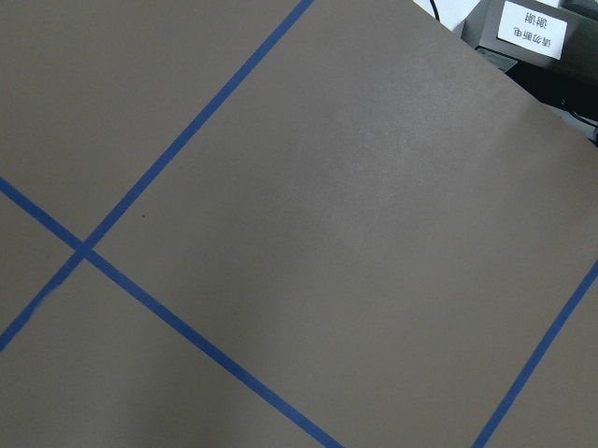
Input: Has the point at column 543, row 330 got more than 20 inches of space between it and the camera? Return a boolean.
Output: false
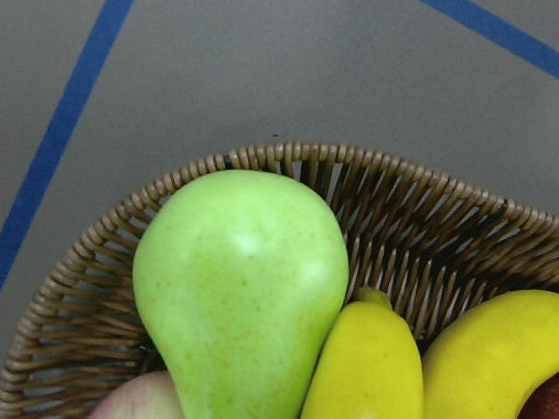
Input: Has the point at column 332, row 355 got more than 10 inches of space between it and the camera? Return a boolean.
Output: false
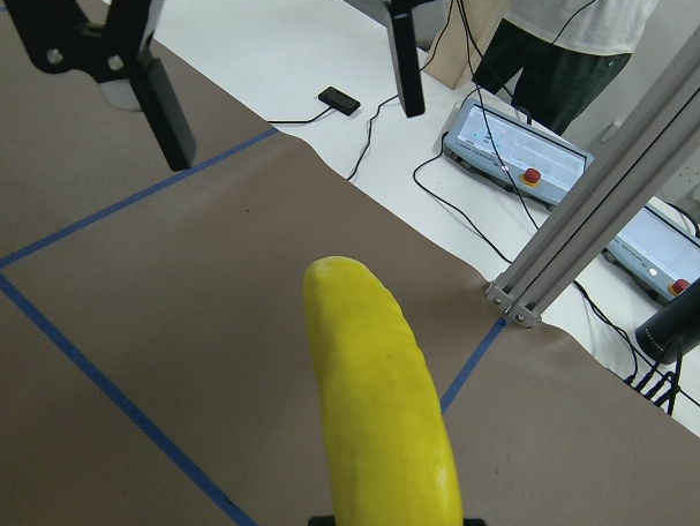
Input: Has the point at column 419, row 429 got more than 14 inches of space between it and the camera? Return a boolean.
Output: false
